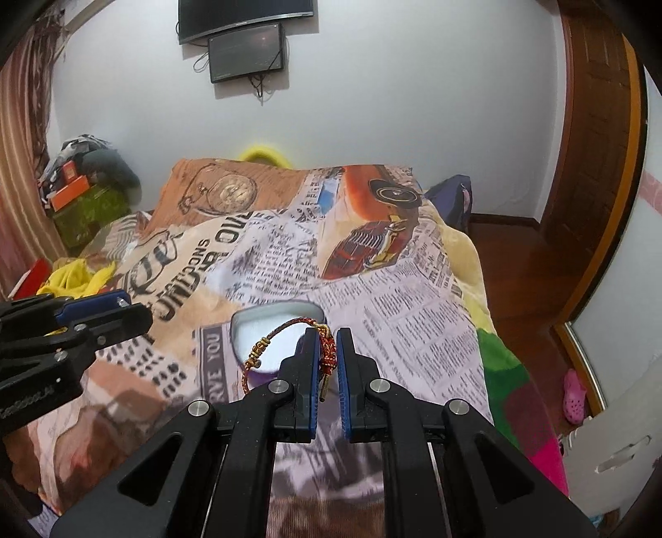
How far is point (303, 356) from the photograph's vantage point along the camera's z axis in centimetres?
9.5

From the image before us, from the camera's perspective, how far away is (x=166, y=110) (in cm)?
106.9

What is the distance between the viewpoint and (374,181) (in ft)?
2.206

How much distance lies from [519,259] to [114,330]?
179.4cm

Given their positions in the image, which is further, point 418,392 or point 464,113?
point 464,113

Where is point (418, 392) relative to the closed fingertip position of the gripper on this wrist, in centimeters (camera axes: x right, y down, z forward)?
(8.4, 7.1, 7.2)

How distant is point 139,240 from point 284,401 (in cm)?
69.3

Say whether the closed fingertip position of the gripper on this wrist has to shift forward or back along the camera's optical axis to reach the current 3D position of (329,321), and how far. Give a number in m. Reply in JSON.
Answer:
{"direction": "forward", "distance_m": 0.155}

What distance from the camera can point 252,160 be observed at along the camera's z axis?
1304 mm

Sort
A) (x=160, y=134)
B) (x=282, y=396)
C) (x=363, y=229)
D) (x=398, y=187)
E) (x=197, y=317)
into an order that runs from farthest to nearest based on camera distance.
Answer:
(x=160, y=134) > (x=398, y=187) > (x=363, y=229) > (x=197, y=317) > (x=282, y=396)

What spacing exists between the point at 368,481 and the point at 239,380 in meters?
0.151

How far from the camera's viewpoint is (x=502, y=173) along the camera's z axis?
1.331 metres

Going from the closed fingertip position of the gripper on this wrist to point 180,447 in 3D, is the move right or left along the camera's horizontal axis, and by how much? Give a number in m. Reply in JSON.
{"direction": "left", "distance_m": 0.039}

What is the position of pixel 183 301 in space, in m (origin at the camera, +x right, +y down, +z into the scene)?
(-0.177, 0.035, 0.291)

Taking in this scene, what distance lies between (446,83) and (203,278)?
152.3cm

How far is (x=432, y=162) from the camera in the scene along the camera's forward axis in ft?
4.368

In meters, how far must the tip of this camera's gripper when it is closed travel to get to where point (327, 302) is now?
0.179

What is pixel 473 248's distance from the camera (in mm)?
461

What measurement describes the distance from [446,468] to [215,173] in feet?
2.395

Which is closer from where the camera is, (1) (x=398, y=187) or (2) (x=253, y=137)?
(1) (x=398, y=187)

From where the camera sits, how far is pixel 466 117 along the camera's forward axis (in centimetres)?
112.2

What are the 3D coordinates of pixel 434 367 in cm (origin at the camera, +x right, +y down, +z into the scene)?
(11.0, 9.2, 22.3)

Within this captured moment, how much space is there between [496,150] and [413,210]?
4.263ft

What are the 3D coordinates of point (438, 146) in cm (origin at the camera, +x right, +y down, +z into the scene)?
(68.2, -75.1, 126.2)

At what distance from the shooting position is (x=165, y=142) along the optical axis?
3.923ft

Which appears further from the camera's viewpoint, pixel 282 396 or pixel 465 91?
pixel 465 91

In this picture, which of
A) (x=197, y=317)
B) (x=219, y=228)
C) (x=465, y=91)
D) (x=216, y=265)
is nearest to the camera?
(x=197, y=317)
